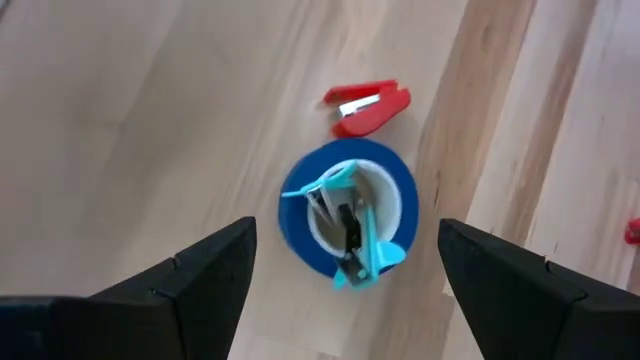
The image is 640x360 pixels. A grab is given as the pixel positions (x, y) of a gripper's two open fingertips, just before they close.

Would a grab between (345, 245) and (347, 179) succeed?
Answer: No

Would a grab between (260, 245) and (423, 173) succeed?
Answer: Yes

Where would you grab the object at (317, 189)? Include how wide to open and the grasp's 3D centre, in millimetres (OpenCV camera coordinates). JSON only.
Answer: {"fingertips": [[336, 306], [355, 120]], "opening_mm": 90, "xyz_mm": [12, 14, 157]}

